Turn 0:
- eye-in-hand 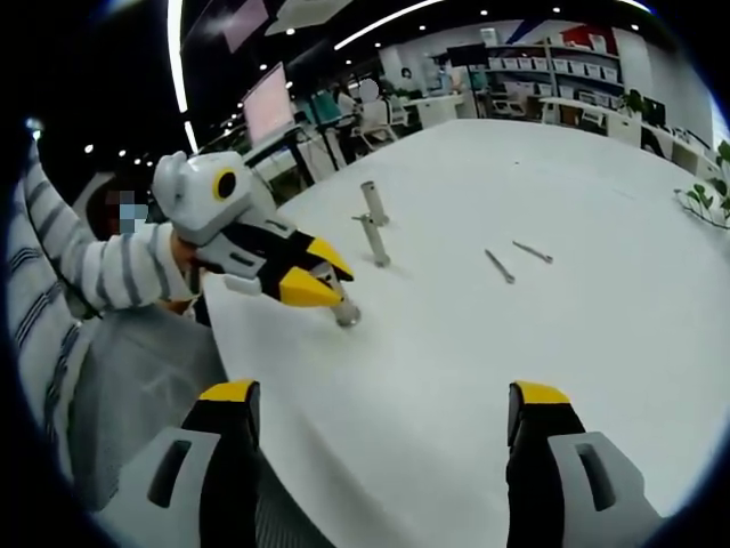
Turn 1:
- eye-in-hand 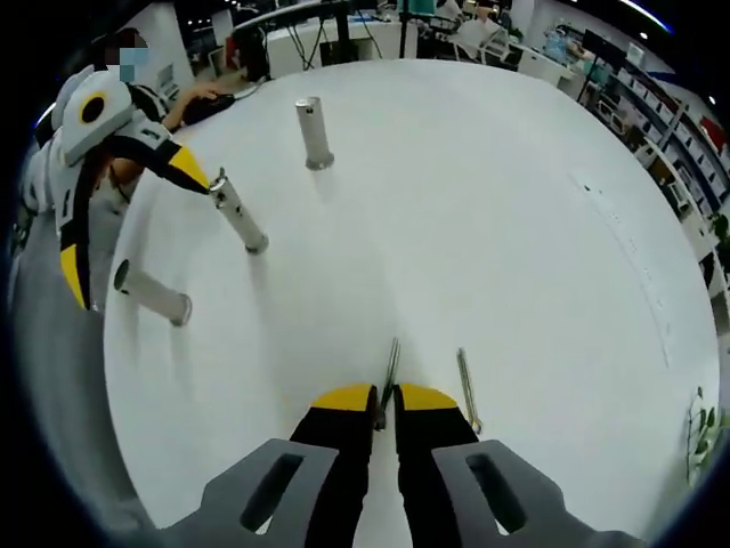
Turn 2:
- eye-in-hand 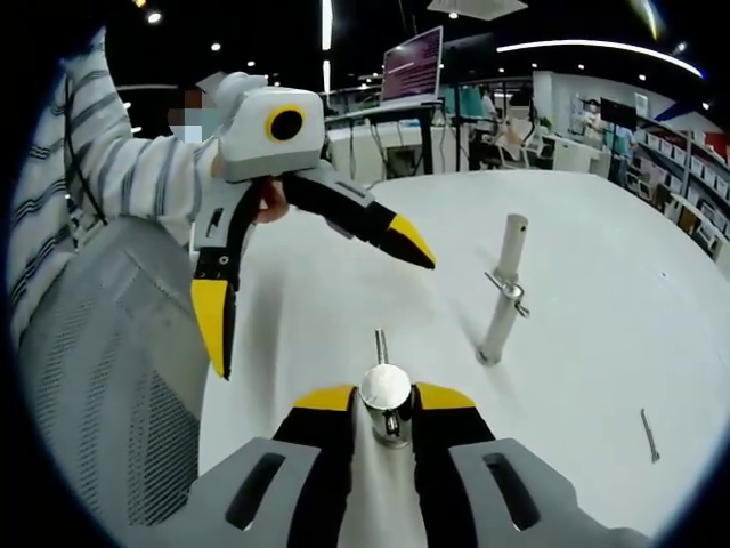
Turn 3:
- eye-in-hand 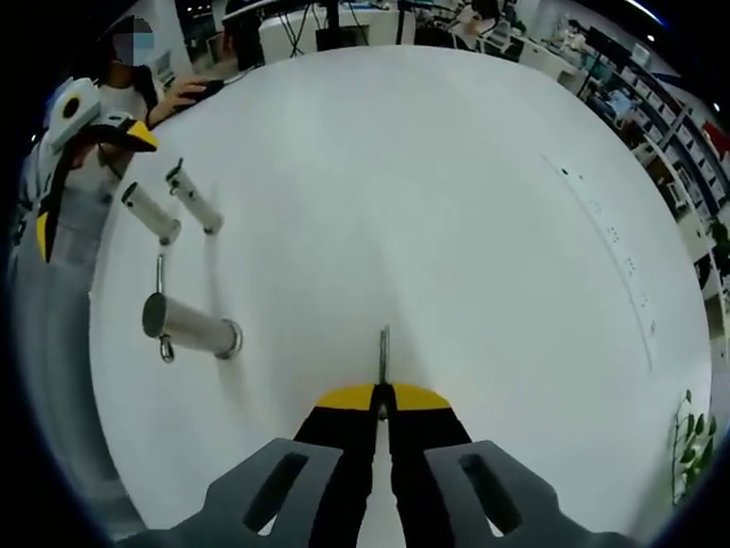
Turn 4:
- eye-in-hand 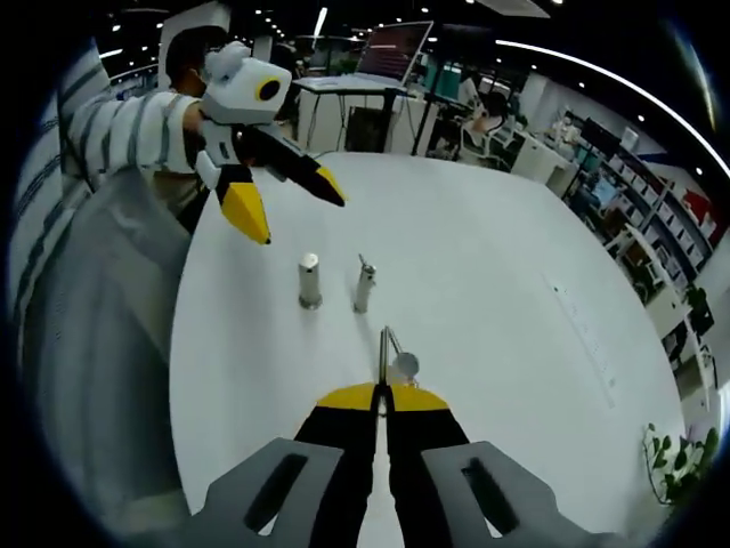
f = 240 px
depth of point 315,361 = 21 cm.
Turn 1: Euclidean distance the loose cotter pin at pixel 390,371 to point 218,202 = 13 cm.
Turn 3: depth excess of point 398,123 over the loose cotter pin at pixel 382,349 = 8 cm.
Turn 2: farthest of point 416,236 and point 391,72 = Point 391,72.
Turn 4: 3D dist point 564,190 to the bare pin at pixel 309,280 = 408 cm.
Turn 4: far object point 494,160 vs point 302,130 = Point 494,160.
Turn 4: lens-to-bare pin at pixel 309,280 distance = 22 cm.
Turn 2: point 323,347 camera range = 17 cm.
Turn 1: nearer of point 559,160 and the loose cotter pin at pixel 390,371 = The loose cotter pin at pixel 390,371.
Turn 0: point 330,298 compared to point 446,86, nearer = Point 330,298.
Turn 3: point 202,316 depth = 10 cm.
